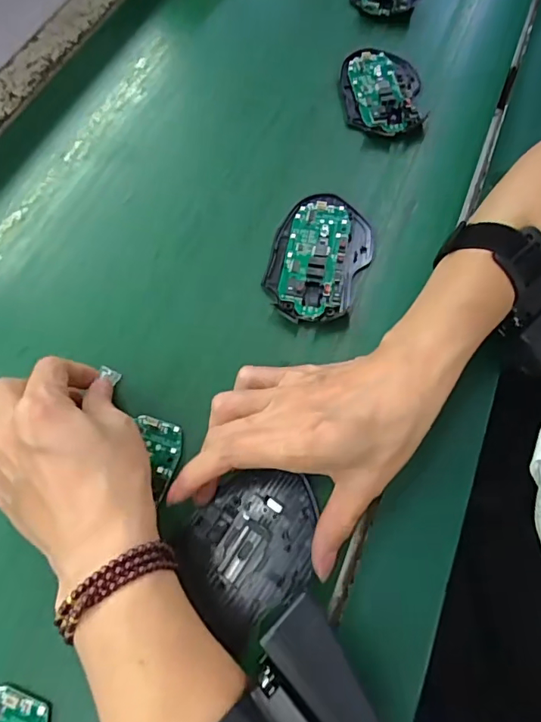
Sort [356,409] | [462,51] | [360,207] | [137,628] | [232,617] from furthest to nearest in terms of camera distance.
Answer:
[462,51], [360,207], [232,617], [356,409], [137,628]

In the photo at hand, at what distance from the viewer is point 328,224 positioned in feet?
1.226

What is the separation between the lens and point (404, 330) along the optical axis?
29.5 cm

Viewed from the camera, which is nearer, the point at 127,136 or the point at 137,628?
the point at 137,628

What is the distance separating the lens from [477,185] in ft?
1.267

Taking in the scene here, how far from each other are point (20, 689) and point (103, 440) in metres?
0.144

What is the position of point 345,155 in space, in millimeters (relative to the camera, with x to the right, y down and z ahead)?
(66, -179, 412)

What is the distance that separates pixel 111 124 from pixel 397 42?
306mm

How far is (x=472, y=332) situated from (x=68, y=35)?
1.578 feet

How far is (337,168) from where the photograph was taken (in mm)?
406

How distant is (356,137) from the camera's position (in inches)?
16.30

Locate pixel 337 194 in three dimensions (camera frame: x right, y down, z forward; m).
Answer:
(0.055, -0.136, 0.389)

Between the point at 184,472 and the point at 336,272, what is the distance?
0.171 metres

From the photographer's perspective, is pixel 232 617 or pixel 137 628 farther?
pixel 232 617

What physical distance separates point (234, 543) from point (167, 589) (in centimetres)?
7.5

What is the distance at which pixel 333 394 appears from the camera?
0.279 m

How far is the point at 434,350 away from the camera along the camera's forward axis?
272 millimetres

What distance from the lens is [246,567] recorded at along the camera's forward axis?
30.4cm

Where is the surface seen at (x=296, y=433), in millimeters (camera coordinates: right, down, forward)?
(15, 37, 267)

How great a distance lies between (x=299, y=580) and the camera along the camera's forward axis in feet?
0.993

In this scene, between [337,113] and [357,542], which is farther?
[337,113]

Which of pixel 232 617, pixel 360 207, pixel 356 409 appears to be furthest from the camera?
pixel 360 207

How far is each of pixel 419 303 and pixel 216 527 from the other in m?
0.185
